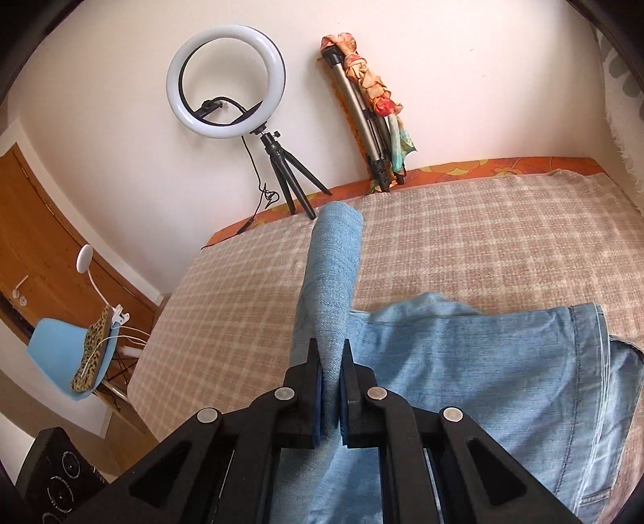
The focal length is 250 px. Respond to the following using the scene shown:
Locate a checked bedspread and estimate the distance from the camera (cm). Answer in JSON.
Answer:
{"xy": [463, 242], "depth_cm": 30.2}

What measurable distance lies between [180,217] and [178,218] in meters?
0.019

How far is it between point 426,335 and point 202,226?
879 mm

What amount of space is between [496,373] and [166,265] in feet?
4.922

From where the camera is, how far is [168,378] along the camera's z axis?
1.407 feet

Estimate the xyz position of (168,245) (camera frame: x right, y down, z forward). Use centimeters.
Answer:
(-75.8, -16.2, 103.7)

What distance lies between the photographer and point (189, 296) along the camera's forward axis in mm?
608

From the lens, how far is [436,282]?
0.932ft

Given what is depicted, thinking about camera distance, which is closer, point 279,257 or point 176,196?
point 279,257

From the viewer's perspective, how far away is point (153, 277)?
4.817 feet

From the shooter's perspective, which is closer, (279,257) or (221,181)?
(279,257)

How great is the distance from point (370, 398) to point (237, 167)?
677 mm

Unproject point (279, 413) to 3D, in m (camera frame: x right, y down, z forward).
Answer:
(-0.013, 0.041, 0.067)

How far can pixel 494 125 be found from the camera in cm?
33.2

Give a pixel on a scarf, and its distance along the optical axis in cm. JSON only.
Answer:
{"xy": [385, 105], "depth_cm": 33.1}

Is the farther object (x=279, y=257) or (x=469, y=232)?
(x=279, y=257)

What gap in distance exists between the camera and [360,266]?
0.366 meters

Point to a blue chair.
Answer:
(69, 363)

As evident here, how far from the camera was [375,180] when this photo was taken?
45.3 centimetres

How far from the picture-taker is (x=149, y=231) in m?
0.985

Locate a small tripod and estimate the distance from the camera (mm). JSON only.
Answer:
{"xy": [282, 165], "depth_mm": 469}
